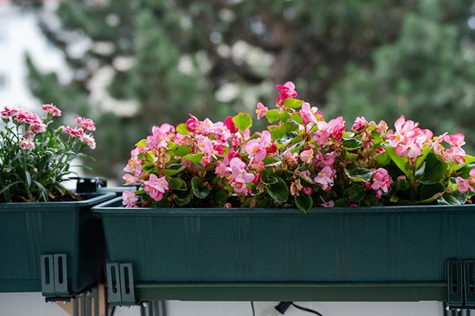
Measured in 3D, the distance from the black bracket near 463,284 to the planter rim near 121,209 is twenty inches.
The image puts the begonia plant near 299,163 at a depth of thirty-five inches.
